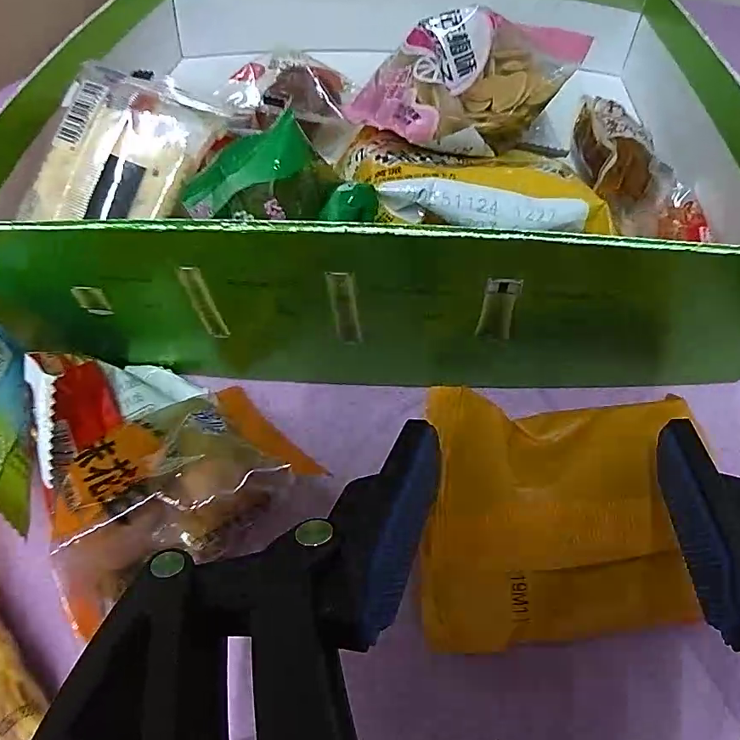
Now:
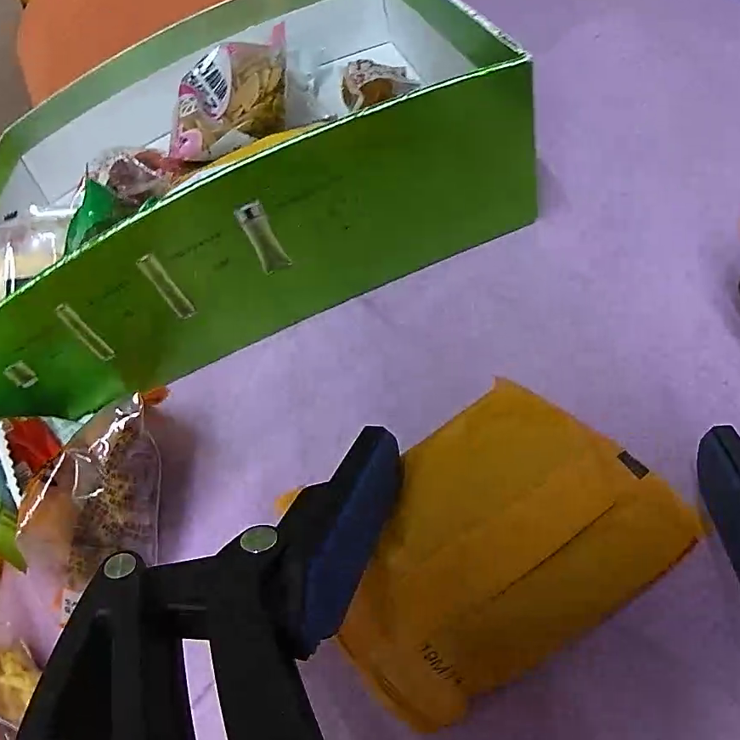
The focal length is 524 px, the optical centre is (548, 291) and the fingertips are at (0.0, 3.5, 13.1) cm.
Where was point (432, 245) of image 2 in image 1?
[638, 372]
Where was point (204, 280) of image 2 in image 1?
[393, 321]
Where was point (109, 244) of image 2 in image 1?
[301, 238]
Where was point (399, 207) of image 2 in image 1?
[650, 337]
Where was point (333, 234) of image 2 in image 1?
[568, 334]
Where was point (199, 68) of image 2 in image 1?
[443, 21]
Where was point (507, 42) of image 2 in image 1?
out of view
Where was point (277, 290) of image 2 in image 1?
[460, 355]
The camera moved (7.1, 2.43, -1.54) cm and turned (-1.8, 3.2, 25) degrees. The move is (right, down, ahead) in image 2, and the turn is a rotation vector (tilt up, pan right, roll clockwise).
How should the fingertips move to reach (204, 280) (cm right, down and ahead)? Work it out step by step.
Same point in image 1: (393, 321)
Lens distortion: too large to triangulate
Estimated depth ≈ 14.4 cm
Right of the camera ≈ -11.2 cm
Down from the camera ≈ -0.3 cm
Offset = (right, down, depth) − fingertips = (-11.2, -0.3, 14.4) − (0.0, 3.5, 13.1) = (-11.2, -3.8, 1.3) cm
Between the fingers? no
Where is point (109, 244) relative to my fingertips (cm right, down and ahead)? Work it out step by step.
Same point in image 1: (301, 238)
Lens distortion: too large to triangulate
Estimated depth ≈ 11.5 cm
Right of the camera ≈ -13.1 cm
Down from the camera ≈ -1.4 cm
Offset = (right, down, depth) − fingertips = (-13.1, -1.4, 11.5) − (0.0, 3.5, 13.1) = (-13.1, -4.9, -1.6) cm
Between the fingers? no
